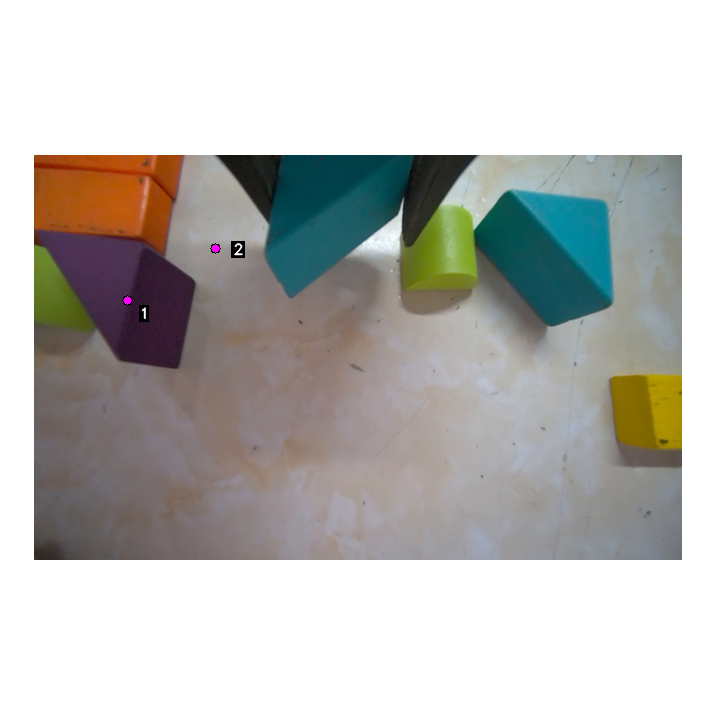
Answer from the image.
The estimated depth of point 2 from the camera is 116mm.
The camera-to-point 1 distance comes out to 83mm.
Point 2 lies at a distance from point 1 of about 48mm.
